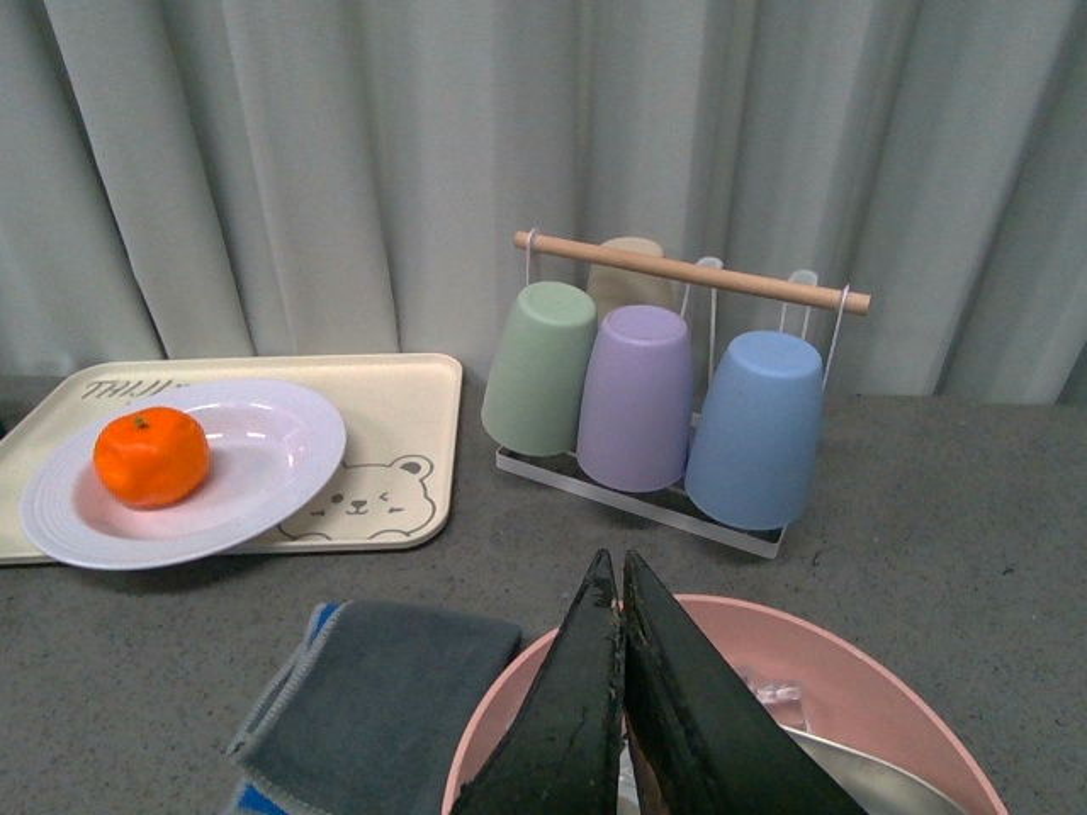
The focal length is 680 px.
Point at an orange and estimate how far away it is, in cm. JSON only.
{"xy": [153, 454], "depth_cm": 48.1}
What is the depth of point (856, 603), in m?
0.442
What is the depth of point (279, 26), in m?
0.498
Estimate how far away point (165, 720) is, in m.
0.371
